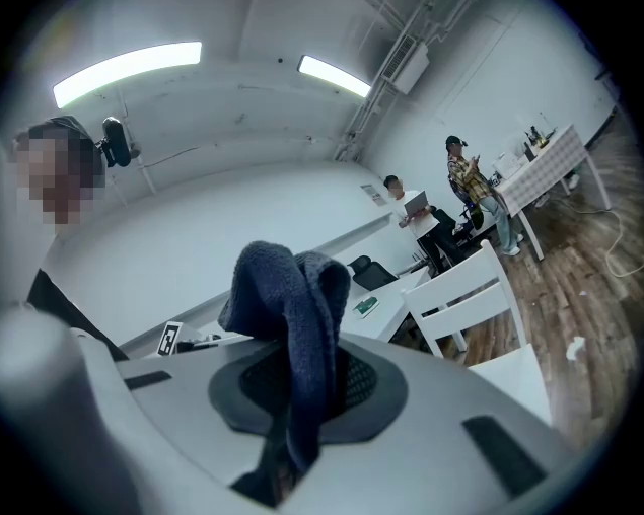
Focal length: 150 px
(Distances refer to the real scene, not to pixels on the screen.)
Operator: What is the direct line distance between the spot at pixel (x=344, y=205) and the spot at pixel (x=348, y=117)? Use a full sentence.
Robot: The distance separating the spot at pixel (x=344, y=205) and the spot at pixel (x=348, y=117) is roughly 1.77 m.
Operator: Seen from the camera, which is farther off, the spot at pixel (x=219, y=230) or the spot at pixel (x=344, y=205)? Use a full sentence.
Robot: Of the two, the spot at pixel (x=219, y=230) and the spot at pixel (x=344, y=205), the farther is the spot at pixel (x=344, y=205).
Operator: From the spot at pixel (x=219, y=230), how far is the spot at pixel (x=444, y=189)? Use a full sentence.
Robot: The 3D distance between the spot at pixel (x=219, y=230) and the spot at pixel (x=444, y=189) comes to 3.50 m.
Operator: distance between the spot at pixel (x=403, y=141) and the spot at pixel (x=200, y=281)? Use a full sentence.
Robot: In the real scene, the spot at pixel (x=403, y=141) and the spot at pixel (x=200, y=281) are separated by 3.81 m, point to point.
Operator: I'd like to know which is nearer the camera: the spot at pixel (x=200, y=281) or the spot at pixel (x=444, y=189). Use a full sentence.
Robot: Of the spot at pixel (x=200, y=281) and the spot at pixel (x=444, y=189), the lower depth value goes to the spot at pixel (x=200, y=281).
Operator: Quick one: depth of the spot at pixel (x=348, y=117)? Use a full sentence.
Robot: Looking through the camera, the spot at pixel (x=348, y=117) is about 2.19 m away.
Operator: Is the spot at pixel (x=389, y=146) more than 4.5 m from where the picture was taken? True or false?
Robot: False
